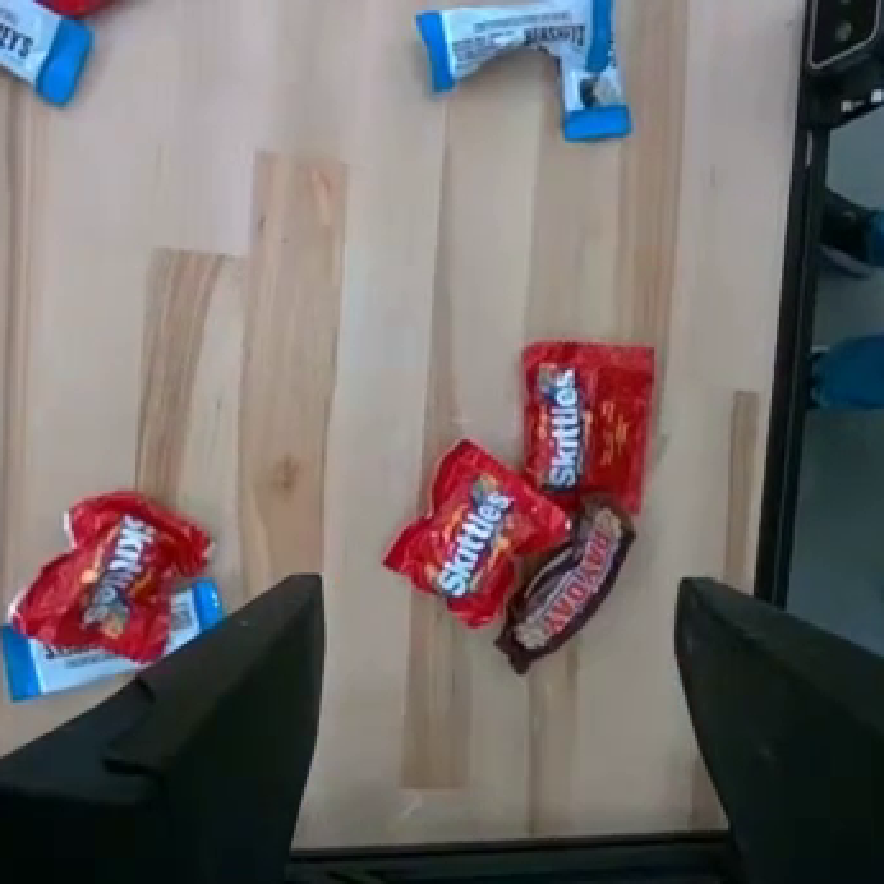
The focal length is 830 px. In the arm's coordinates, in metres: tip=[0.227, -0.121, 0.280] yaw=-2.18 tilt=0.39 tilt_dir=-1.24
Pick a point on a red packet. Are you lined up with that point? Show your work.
Red packet: pixel (491, 522)
Where the gripper would land: (306, 488)
Offset right in the image ≈ 0.082 m
Offset up in the image ≈ -0.016 m
Image right, in the arm's axes = (cos(yaw), sin(yaw)) = (cos(-2.18), sin(-2.18)) = (-0.572, -0.820)
Image up, in the arm's axes = (-sin(yaw), cos(yaw)) = (0.820, -0.572)
Move = offset right × image right + offset up × image up = 0.082 × (-0.572, -0.820) + (-0.016) × (0.820, -0.572) = (-0.060, -0.058) m
Goal = tip + move = (0.227, -0.121) + (-0.060, -0.058) = (0.167, -0.179) m
Length of the move = √((-0.060)² + (-0.058)²) = 0.083 m
Lined up (within 0.02 m)? 0.083 ≥ 0.02, so no
